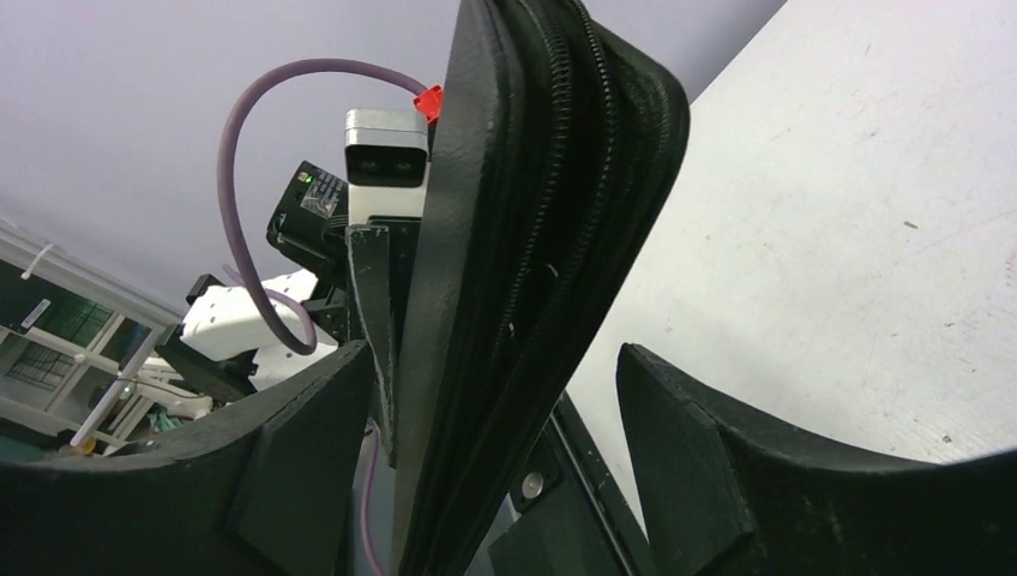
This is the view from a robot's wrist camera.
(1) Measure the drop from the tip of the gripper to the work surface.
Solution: ~13.6 inches.
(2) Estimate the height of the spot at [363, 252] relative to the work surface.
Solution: ~13.8 inches.
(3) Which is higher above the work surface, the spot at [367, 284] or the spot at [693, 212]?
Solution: The spot at [367, 284].
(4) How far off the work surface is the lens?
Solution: ~16.8 inches.
